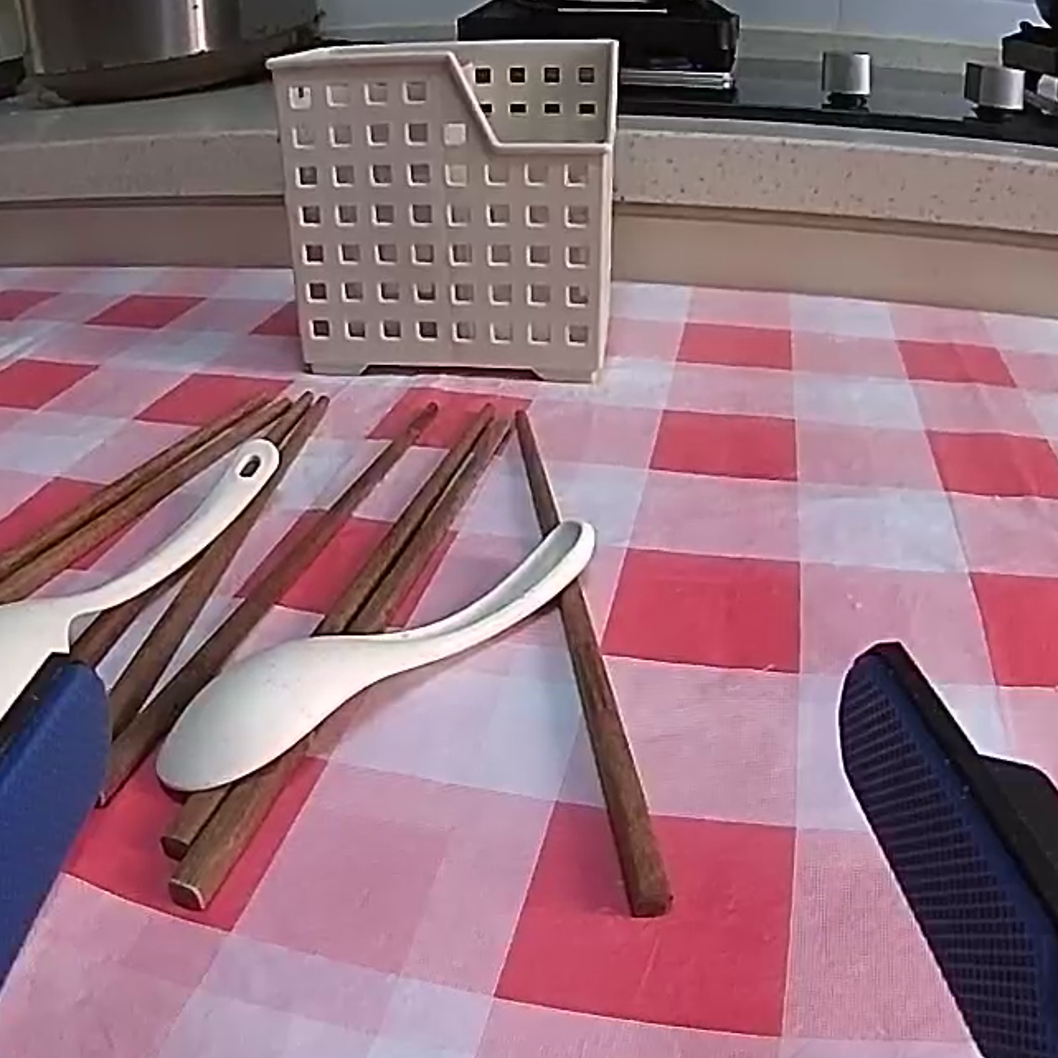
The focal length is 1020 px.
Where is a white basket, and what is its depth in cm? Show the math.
Pixel: (449, 174)
Edge pixels: (288, 210), (608, 210)
Span in pixels = 608 - 288 = 320 px
True span: about 14.3 cm
Distance = focal length * true span / span in pixels = 1020 * 14.3 / 320 = 45.6 cm
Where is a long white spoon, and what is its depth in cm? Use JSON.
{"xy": [274, 695], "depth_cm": 23.1}
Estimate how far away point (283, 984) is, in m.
0.18
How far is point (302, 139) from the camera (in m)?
0.44
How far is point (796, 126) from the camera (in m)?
0.56
